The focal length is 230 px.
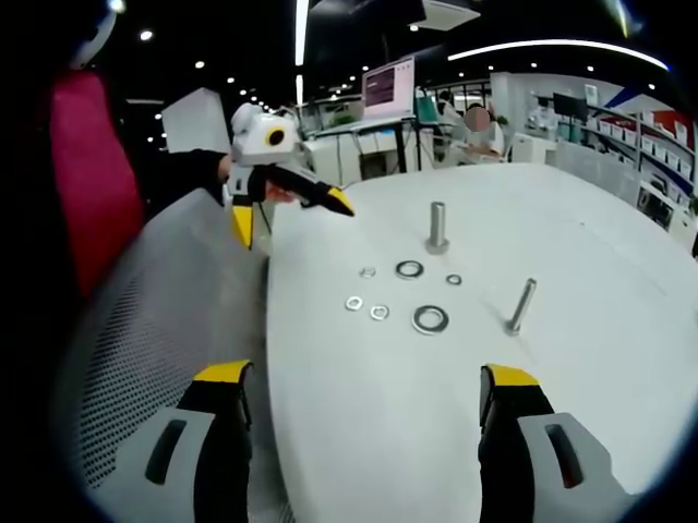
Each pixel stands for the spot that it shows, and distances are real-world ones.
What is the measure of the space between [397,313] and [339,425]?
12.3 cm

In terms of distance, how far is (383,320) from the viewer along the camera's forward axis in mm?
224

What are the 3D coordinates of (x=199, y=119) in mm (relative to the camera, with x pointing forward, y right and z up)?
(2833, -2877, 2699)

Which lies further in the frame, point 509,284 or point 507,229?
point 507,229

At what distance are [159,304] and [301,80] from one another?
5.409 meters

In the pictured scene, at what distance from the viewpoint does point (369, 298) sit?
25.3 centimetres

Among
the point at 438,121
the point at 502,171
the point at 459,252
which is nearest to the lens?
the point at 459,252

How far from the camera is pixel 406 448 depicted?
12.1 centimetres

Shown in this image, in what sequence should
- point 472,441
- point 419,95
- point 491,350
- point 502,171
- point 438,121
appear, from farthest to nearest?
point 438,121, point 419,95, point 502,171, point 491,350, point 472,441

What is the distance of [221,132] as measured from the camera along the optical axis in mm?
3536

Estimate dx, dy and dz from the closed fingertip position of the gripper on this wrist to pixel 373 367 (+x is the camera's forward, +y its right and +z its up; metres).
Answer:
(0.057, 0.010, -0.023)

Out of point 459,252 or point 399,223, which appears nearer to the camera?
point 459,252

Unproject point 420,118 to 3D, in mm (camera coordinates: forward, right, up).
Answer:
(1565, 522, 1222)

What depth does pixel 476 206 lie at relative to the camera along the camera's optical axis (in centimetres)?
41.1

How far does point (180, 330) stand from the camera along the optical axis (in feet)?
0.505

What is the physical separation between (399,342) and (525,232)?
11.67 inches

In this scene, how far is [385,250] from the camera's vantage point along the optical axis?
32.7cm

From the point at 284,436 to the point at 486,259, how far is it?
0.987 ft

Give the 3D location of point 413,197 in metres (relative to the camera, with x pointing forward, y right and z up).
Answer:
(0.483, 0.125, 0.152)

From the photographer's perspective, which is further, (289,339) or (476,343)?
(289,339)

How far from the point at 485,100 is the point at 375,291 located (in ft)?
17.424

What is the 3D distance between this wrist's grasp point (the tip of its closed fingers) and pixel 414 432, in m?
0.067

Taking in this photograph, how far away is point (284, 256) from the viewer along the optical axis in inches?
14.02

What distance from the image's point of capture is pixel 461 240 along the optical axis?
31.9 cm

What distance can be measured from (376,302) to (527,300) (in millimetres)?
152

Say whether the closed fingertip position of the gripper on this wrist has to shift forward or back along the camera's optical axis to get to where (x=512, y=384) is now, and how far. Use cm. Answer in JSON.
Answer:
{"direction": "back", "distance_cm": 5.1}

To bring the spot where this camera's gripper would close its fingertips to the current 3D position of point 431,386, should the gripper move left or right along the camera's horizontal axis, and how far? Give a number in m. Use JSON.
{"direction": "right", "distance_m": 0.055}
